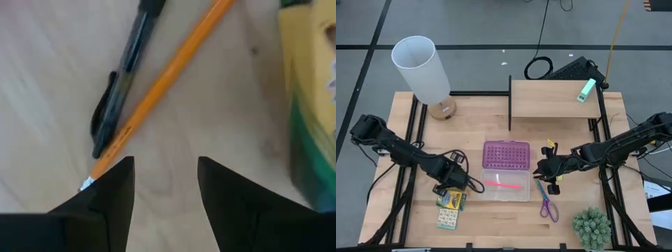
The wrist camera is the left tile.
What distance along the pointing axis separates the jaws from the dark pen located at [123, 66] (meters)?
approx. 0.033 m
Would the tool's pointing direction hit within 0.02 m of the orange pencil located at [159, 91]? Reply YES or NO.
NO
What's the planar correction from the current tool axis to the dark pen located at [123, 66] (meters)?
left: 0.023 m and up: 0.044 m
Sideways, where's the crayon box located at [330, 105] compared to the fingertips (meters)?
right: 0.066 m
